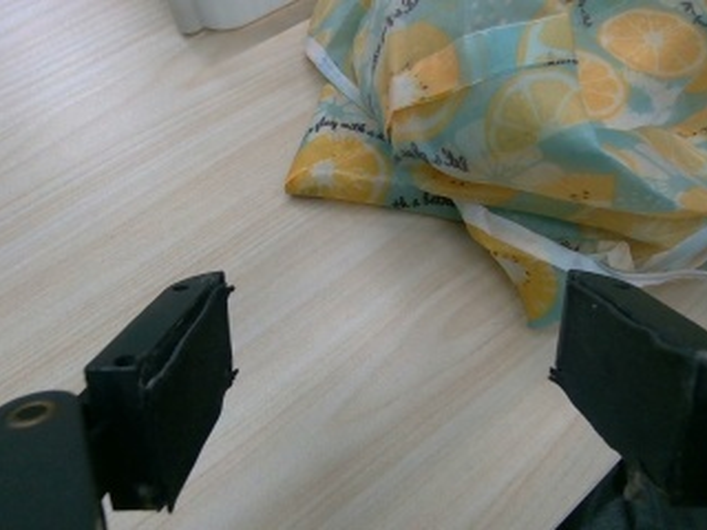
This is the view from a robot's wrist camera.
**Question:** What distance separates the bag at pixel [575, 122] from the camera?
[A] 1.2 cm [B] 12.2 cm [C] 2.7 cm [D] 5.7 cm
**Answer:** B

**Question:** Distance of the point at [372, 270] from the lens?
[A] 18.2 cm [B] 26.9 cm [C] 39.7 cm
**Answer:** A

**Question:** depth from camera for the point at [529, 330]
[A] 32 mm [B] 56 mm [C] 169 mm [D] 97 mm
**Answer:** C

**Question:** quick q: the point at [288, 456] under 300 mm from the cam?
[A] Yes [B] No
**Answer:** A

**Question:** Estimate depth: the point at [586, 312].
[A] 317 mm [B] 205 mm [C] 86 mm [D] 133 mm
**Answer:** C

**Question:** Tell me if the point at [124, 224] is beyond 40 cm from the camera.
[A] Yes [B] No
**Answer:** B

